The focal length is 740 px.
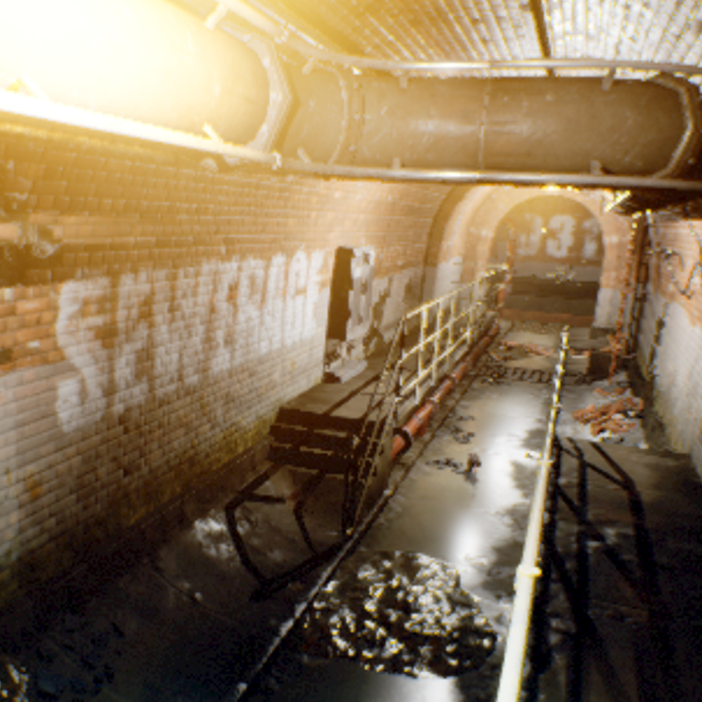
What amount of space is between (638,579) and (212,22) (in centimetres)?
454

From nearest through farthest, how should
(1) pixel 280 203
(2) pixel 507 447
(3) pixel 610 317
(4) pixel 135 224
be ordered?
1. (4) pixel 135 224
2. (1) pixel 280 203
3. (2) pixel 507 447
4. (3) pixel 610 317

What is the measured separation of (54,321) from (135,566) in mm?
2229

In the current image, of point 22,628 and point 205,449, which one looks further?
point 205,449

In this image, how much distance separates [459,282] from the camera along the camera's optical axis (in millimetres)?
21315

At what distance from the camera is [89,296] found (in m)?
5.10

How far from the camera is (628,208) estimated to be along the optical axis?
846 centimetres

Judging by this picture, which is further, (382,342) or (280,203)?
(382,342)

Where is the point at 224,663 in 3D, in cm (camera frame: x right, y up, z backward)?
(-94, -228, -521)

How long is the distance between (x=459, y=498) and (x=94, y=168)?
20.6 ft

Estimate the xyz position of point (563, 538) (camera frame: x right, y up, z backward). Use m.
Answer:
(1.61, -1.47, -5.92)

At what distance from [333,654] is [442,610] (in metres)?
1.16

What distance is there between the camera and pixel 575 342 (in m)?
22.0

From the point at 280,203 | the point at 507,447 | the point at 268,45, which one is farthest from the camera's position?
the point at 507,447

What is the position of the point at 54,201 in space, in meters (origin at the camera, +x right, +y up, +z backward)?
(-1.86, 0.92, -4.48)

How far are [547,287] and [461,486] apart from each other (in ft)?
93.2

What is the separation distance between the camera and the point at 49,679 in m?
4.43

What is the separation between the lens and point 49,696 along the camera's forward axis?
4.34m

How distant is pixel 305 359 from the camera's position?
998 cm

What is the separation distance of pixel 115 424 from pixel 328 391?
4.81 metres

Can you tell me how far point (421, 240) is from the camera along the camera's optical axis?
53.6ft

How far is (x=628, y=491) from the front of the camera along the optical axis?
714 centimetres

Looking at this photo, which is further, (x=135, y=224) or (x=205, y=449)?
(x=205, y=449)
